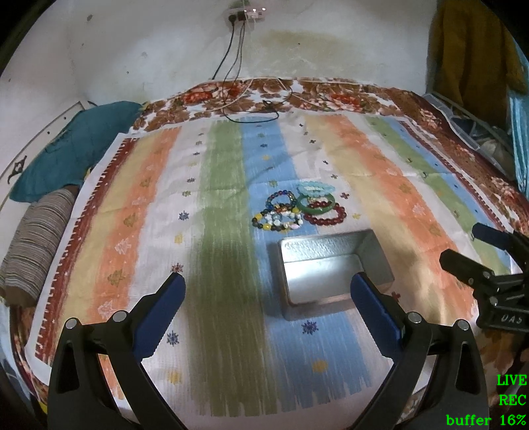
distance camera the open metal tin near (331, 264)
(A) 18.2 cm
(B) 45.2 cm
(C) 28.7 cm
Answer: C
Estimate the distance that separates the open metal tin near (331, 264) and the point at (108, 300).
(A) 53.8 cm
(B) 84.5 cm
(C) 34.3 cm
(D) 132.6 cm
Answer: C
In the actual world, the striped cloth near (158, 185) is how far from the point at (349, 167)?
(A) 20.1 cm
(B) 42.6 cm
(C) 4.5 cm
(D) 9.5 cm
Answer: B
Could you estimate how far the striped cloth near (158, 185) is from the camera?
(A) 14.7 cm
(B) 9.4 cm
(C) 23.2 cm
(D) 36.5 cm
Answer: D
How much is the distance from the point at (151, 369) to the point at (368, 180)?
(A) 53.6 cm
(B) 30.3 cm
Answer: A
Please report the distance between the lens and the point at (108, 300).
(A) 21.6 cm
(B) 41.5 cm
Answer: A
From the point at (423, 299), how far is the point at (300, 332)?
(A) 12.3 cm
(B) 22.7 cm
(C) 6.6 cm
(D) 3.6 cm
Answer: B
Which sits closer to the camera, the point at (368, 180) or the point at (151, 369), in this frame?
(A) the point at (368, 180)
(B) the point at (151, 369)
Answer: B
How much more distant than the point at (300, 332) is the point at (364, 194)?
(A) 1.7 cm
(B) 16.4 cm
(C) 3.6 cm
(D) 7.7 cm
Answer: B
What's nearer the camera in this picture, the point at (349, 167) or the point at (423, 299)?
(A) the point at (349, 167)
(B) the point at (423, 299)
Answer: B
